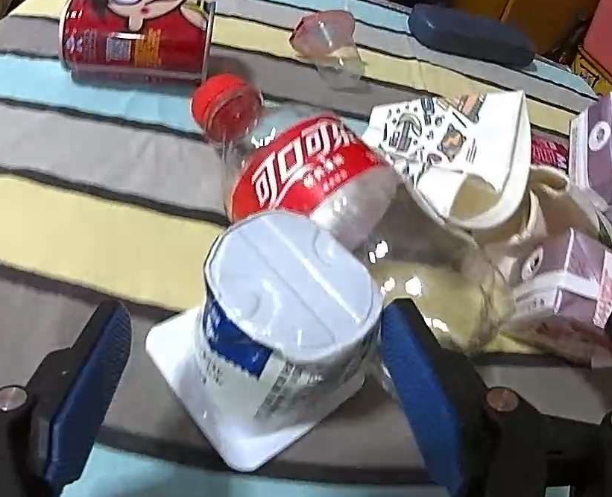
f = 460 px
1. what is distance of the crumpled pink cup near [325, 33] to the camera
~276 mm.
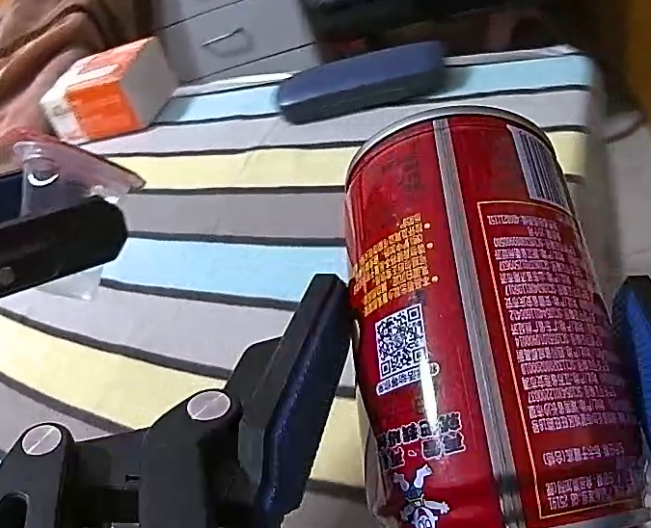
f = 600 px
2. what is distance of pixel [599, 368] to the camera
~87 mm.
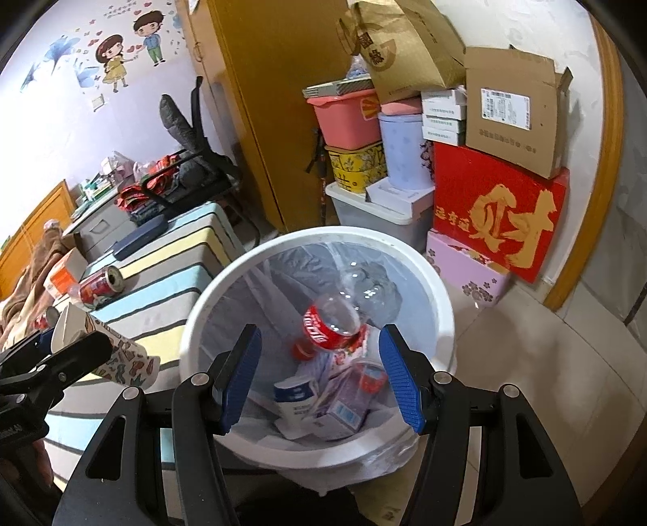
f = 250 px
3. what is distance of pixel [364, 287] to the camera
~284 mm.
